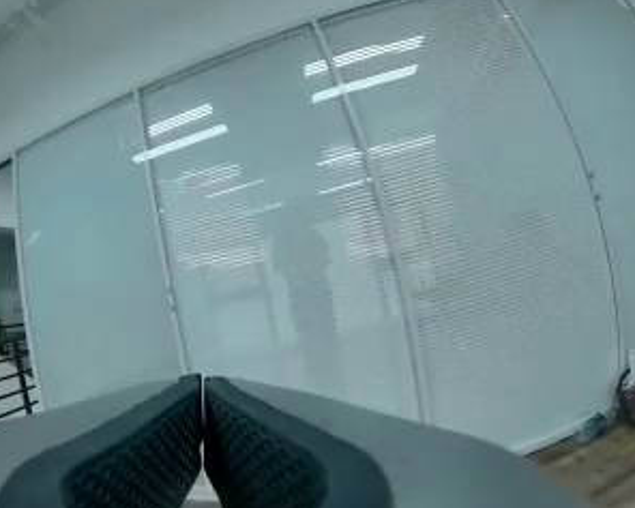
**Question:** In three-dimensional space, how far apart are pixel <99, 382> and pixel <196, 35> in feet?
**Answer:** Approx. 7.0 feet

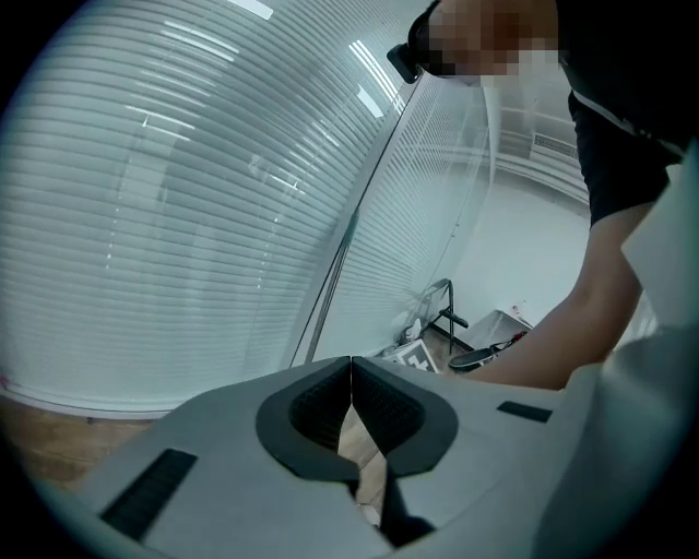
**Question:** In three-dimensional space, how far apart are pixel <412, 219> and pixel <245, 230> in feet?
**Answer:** Approx. 2.1 feet

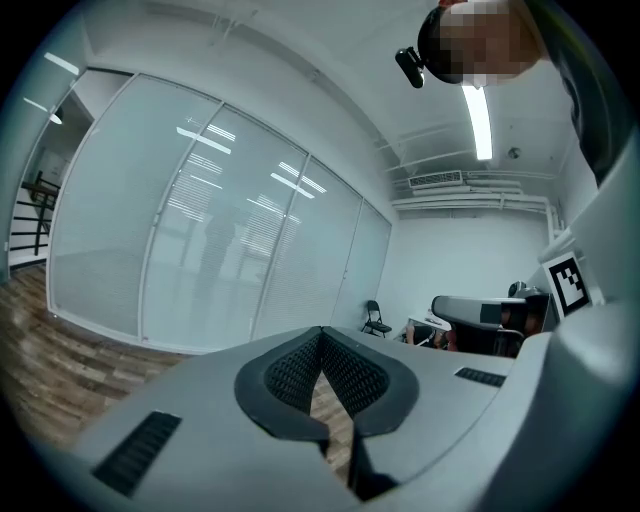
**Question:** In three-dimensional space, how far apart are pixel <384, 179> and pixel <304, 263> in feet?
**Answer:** Approx. 7.5 feet

